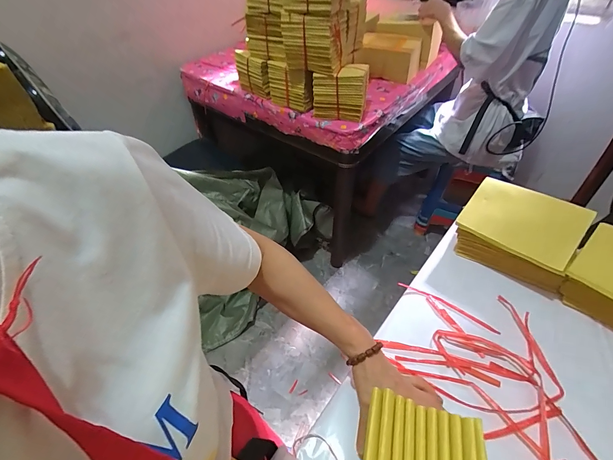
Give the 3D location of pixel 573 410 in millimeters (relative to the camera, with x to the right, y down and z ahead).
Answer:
(343, 231, 395)

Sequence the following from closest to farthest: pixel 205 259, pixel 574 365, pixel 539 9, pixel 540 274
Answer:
1. pixel 205 259
2. pixel 574 365
3. pixel 540 274
4. pixel 539 9

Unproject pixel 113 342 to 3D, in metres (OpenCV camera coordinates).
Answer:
(-0.105, 0.062, 0.168)

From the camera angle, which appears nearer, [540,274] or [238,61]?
[540,274]

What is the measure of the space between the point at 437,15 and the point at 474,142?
50.2 cm

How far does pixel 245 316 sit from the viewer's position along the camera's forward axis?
1458mm

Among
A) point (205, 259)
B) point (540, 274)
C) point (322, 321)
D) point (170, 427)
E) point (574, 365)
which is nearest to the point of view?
point (170, 427)

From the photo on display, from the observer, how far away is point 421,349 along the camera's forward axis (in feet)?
1.47

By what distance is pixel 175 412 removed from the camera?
0.579ft

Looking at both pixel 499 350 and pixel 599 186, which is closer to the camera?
pixel 499 350

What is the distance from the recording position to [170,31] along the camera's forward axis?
1302mm

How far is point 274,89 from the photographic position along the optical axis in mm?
1124

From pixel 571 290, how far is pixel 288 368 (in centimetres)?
106.4

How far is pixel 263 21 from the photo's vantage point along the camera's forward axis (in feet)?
3.32

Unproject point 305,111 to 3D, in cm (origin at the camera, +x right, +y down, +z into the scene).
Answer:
(-0.4, -42.9, 110.9)

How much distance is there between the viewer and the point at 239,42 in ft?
3.73

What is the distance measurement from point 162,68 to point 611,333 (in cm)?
174.3

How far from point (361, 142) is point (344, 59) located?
0.920 ft

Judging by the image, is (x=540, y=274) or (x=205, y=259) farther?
(x=540, y=274)

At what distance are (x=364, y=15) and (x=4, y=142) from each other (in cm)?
116.6

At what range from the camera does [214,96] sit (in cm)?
136.4

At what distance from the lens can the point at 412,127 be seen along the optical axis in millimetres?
1472

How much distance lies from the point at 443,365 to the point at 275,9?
1.05m
